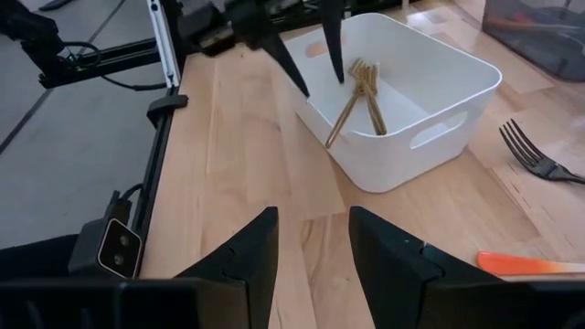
If the photo were rotated a quarter turn clockwise, would the dark fork at pixel (536,157) end up nearer the bottom or top? -> bottom
Which side should I shove the orange handle at pixel (529,265) from, right or left, so it slides out of the frame across the closer side edge? -> left
